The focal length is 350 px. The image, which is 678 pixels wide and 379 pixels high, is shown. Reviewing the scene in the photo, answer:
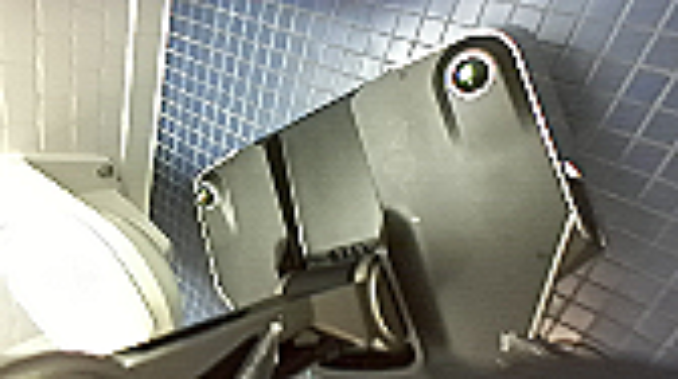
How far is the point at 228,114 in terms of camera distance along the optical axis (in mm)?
1062

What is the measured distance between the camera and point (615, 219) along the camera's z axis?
0.61m

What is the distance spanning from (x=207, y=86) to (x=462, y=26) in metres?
0.75

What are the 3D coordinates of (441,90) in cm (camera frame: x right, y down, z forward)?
(14.7, -13.4, 46.0)

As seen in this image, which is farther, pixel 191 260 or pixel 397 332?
pixel 191 260

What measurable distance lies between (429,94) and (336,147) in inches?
7.53

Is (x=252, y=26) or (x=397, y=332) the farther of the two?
(x=252, y=26)

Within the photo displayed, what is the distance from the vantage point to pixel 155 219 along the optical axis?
138.6 cm

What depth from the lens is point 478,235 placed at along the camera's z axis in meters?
0.45

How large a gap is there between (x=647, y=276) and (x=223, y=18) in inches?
44.36

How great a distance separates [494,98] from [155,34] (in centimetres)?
106.7

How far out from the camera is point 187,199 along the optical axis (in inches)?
49.13

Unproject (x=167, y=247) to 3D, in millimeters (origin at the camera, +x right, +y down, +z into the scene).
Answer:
(-462, 158, 1004)

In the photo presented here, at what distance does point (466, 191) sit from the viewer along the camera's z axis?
45.8 cm

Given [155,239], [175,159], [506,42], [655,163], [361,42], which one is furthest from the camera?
[175,159]

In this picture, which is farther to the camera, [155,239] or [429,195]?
[155,239]

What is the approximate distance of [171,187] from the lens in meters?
1.28

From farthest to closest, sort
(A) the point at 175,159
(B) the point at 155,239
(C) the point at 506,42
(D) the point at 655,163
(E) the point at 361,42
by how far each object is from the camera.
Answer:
(A) the point at 175,159, (B) the point at 155,239, (E) the point at 361,42, (D) the point at 655,163, (C) the point at 506,42

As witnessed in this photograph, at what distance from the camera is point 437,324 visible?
1.616 feet

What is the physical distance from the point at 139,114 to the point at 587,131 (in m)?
1.21

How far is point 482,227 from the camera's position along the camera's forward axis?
45.1cm

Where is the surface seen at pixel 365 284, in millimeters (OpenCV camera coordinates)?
(47, 120, 463)

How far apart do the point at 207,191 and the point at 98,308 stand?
39.1 centimetres
